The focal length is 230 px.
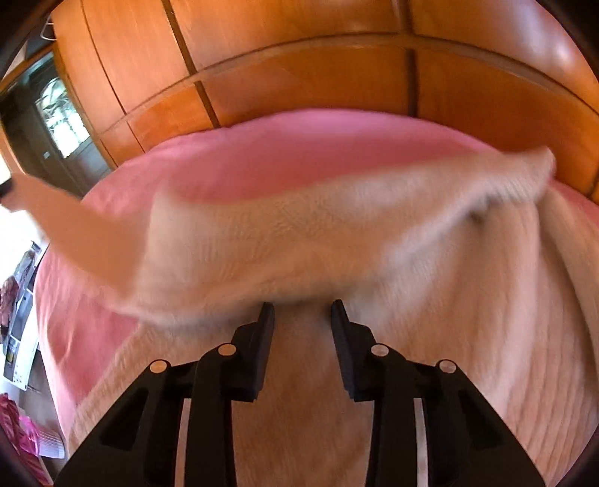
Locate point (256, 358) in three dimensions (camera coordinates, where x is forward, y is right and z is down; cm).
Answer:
(7.3, -1.5, 3.8)

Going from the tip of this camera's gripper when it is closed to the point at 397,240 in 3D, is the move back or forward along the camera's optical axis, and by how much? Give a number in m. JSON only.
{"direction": "back", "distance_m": 0.023}

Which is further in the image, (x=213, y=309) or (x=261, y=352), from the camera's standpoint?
(x=213, y=309)

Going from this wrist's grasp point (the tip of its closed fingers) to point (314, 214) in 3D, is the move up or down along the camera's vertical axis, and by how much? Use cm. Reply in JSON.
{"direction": "up", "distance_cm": 5.7}

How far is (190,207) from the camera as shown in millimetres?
181

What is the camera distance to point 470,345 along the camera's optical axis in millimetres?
82

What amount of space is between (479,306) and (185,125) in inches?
23.05

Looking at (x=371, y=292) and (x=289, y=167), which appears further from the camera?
(x=289, y=167)

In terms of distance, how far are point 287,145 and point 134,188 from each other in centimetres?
26.0

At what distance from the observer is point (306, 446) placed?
0.248 feet

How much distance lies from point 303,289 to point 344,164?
0.436 ft

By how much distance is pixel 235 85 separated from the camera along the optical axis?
0.313m

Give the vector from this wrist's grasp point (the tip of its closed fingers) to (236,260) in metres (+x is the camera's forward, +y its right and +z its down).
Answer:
(0.012, -0.041, -0.029)

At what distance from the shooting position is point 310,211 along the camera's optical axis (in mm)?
135

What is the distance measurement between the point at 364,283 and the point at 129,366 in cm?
17.4

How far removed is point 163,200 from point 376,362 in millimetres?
238

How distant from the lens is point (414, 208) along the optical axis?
0.367 feet

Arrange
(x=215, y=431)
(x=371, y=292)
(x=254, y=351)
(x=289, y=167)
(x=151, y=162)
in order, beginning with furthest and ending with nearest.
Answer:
(x=151, y=162) → (x=289, y=167) → (x=371, y=292) → (x=254, y=351) → (x=215, y=431)

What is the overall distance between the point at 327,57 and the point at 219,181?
22.6cm

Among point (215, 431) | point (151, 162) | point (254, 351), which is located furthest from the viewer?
point (151, 162)

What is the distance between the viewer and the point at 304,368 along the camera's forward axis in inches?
3.91

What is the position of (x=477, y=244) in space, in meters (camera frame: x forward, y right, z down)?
(0.109, 0.108, -0.003)

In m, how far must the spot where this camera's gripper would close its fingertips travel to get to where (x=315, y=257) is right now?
0.035

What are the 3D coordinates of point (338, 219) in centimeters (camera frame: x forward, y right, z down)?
(12.6, 2.2, -1.6)

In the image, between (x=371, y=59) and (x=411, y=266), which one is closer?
(x=411, y=266)

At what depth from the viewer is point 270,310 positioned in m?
0.104

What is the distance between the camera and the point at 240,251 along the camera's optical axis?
0.472 ft
